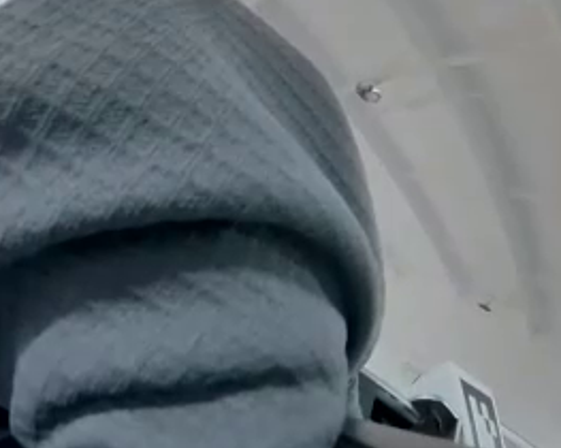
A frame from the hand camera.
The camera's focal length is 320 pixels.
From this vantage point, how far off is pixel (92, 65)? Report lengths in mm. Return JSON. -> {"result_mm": 68}
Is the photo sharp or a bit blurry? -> The photo is a bit blurry and lacks fine detail.
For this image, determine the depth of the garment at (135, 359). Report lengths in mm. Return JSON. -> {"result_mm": 62}
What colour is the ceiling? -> Off-white or light grey
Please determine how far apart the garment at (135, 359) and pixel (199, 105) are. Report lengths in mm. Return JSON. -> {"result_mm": 65}
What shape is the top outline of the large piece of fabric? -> Its top outline is rounded, like a dome.
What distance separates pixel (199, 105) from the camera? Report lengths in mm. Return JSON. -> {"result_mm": 81}
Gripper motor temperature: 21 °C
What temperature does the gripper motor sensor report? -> 21 °C
